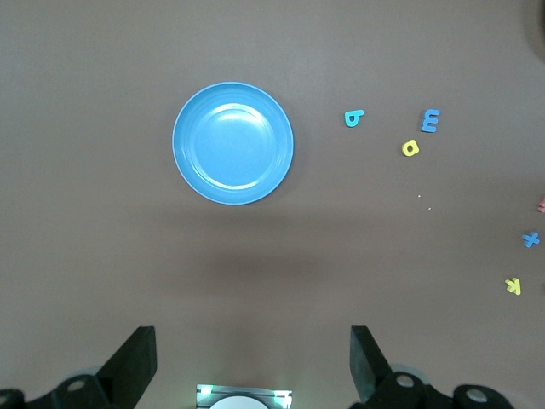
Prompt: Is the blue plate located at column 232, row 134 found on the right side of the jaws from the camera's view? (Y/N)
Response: N

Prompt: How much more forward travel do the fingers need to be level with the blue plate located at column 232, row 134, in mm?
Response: 401

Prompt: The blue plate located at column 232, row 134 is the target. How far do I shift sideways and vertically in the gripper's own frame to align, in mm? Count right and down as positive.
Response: [-62, -151]

